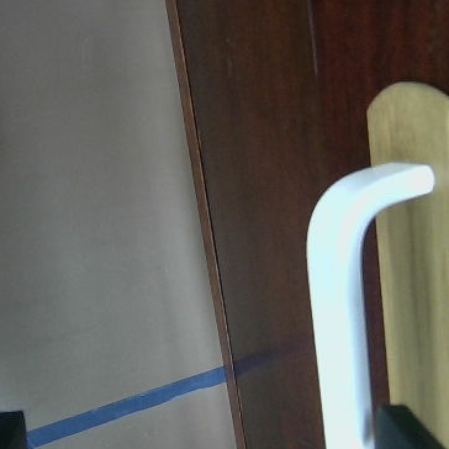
Input: What move in the gripper's own frame would carry the fingertips to the white curved handle near (337, 326)? Report lengths in centimetres. Answer in JSON. Use signs: + is left and up and forward.
Output: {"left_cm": -3.5, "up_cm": 3.1, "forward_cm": -1.1}
Input: With a tolerance of 4 cm, is the gripper pointed at the brass-looking strip near (421, 288)? Answer in JSON.
Output: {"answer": false}
Input: Tell me how the hand must move, in its own frame, to be at the drawer near (262, 262). Report lengths in centimetres. Answer in JSON. Use signs: + is left and up and forward.
Output: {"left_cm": -3.5, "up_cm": 2.6, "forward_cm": 9.7}
